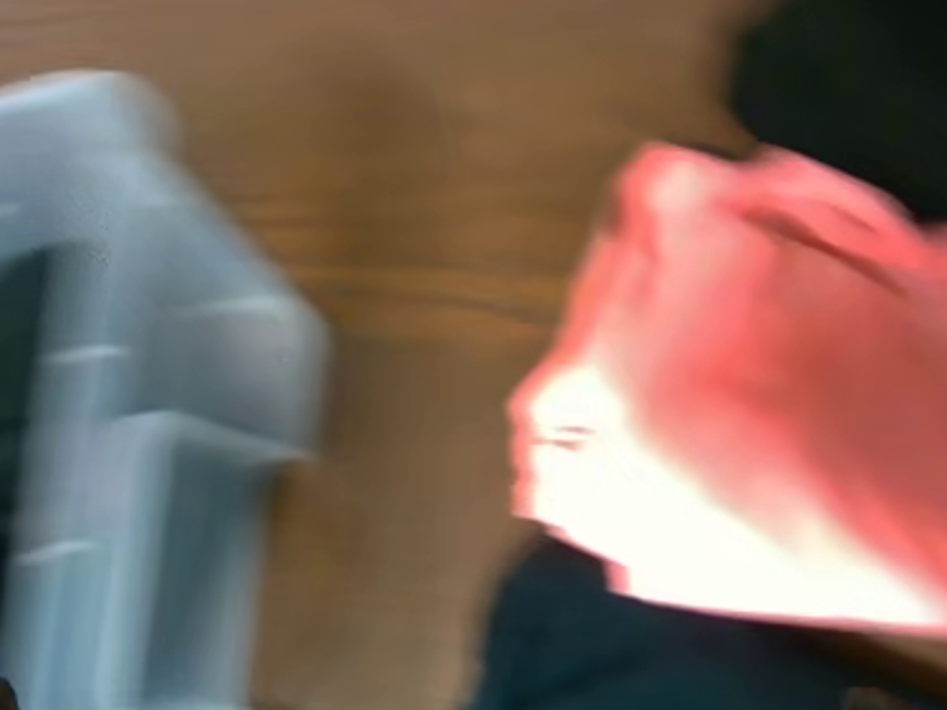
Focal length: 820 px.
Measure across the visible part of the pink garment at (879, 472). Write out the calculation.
Physical size ≈ 11.8 cm
Edge pixels: (865, 629), (902, 216)
Size in pixels = sqrt((902 - 865)^2 + (629 - 216)^2) = 415 px
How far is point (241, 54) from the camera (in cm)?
39.4
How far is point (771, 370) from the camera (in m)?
0.213
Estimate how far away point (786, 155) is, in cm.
26.2
